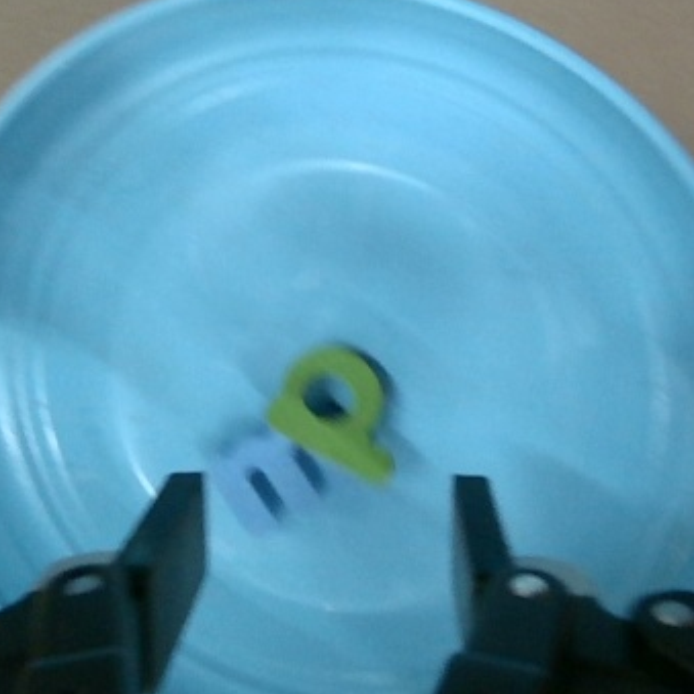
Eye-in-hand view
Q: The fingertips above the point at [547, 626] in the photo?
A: Yes.
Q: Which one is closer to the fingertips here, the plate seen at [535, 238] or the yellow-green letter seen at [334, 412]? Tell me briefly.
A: Nearer: the yellow-green letter
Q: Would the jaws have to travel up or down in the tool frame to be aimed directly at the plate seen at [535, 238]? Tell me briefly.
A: It's up.
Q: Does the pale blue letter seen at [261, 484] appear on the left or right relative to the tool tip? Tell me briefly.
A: Left, no doubt.
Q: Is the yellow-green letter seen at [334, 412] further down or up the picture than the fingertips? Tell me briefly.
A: In the picture, the yellow-green letter seen at [334, 412] appears further up.
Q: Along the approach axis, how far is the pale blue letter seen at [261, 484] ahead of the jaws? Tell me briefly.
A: 4.0 cm more.
